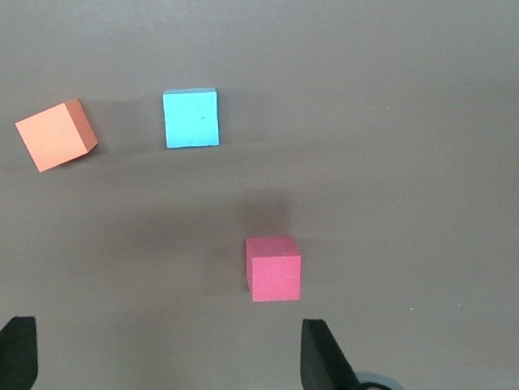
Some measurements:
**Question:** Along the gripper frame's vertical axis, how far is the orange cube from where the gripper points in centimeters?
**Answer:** Up by 5.9 cm

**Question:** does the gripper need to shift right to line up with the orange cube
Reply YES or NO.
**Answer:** NO

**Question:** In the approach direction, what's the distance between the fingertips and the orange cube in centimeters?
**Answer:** Approx. 33.2 cm

